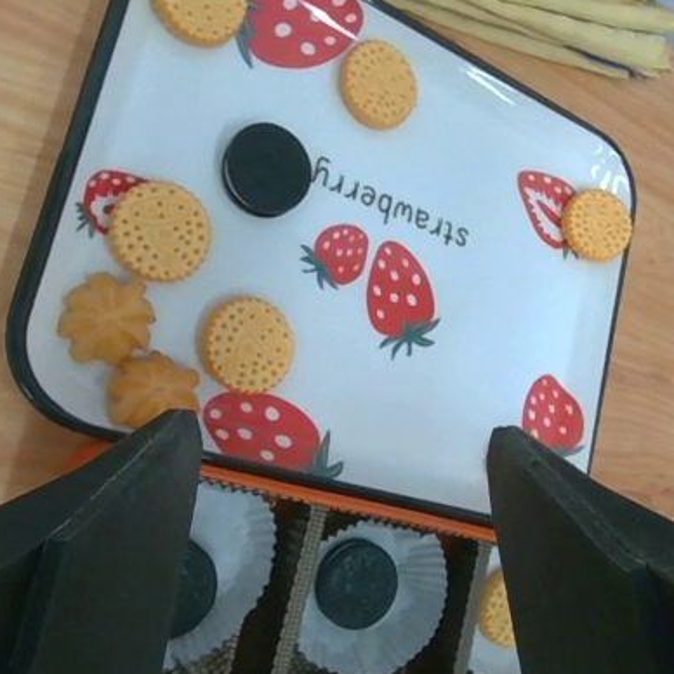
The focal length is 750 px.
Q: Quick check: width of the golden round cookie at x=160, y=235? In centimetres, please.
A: 4.7 cm.
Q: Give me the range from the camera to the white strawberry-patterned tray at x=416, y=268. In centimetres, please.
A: 43.6 cm.
